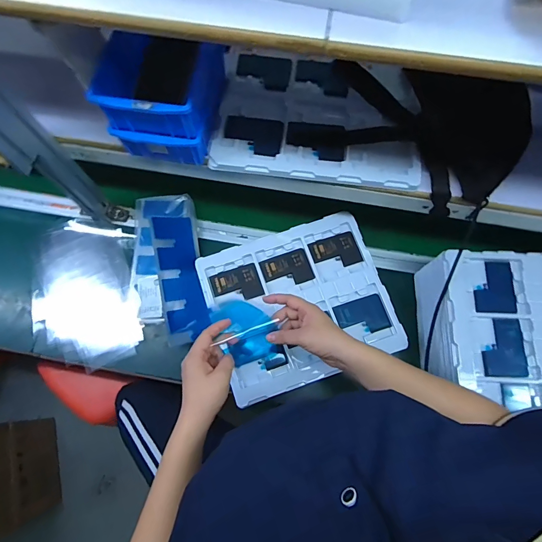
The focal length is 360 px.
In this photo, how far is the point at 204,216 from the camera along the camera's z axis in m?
0.772

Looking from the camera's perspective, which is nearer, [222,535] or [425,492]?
[425,492]

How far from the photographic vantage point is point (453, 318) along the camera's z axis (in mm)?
577

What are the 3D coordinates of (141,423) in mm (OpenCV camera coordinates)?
(-245, 288, 677)

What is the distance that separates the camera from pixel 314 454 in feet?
0.950

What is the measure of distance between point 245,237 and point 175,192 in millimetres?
172

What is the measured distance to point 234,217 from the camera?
78.1cm

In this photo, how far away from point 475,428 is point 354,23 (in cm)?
35.7

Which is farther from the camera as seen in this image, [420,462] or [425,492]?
[420,462]

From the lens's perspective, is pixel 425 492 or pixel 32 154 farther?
pixel 32 154

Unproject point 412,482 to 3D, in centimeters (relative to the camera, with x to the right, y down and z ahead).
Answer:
(9.4, 14.1, 23.8)

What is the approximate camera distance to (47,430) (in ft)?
3.993

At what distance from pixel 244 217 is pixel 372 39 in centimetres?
50.5

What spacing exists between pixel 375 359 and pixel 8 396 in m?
1.406

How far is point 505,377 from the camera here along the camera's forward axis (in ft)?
1.795

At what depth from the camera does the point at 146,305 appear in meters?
0.693

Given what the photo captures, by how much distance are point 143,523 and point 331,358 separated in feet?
0.946

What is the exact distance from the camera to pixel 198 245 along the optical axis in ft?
2.452

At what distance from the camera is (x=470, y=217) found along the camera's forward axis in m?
0.542

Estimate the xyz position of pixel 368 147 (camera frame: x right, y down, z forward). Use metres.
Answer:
(0.152, -0.192, 0.557)

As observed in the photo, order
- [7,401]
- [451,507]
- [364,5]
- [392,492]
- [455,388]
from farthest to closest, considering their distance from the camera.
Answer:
1. [7,401]
2. [455,388]
3. [364,5]
4. [392,492]
5. [451,507]

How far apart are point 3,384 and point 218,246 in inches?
43.40

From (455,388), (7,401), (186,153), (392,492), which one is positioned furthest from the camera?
(7,401)
